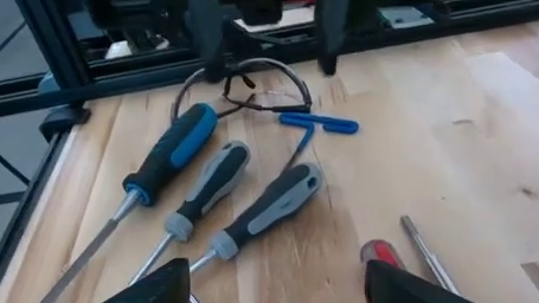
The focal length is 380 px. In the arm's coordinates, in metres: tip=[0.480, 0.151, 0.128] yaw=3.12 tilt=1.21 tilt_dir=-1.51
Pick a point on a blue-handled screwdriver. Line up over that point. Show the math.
Blue-handled screwdriver: at (179, 144)
Spot straight below the gripper: below the image
Error right in the image: about -0.088 m
Error up in the image: about 0.218 m
Image right, in the arm's axes = (cos(yaw), sin(yaw)) = (cos(3.12), sin(3.12)) = (-1.000, 0.022)
Image up, in the arm's axes = (-sin(yaw), cos(yaw)) = (-0.022, -1.000)
Move = error right * image right + error up * image up = -0.088 * (-1.000, 0.022) + 0.218 * (-0.022, -1.000) = (0.083, -0.220) m
Target = tip + move = (0.480, 0.151) + (0.083, -0.220) = (0.563, -0.069) m
Distance to move = sqrt(0.083^2 + (-0.220)^2) = 0.235 m
Lined up before moving (within 0.02 m)? 0.235 >= 0.02, so no
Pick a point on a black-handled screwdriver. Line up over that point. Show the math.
Black-handled screwdriver: at (222, 173)
Spot straight below the gripper: below the image
Error right in the image: about -0.049 m
Error up in the image: about 0.176 m
Image right, in the arm's axes = (cos(yaw), sin(yaw)) = (cos(3.12), sin(3.12)) = (-1.000, 0.022)
Image up, in the arm's axes = (-sin(yaw), cos(yaw)) = (-0.022, -1.000)
Move = error right * image right + error up * image up = -0.049 * (-1.000, 0.022) + 0.176 * (-0.022, -1.000) = (0.045, -0.177) m
Target = tip + move = (0.480, 0.151) + (0.045, -0.177) = (0.525, -0.026) m
Distance to move = sqrt(0.045^2 + (-0.177)^2) = 0.183 m
Lined up before moving (within 0.02 m)? 0.183 >= 0.02, so no
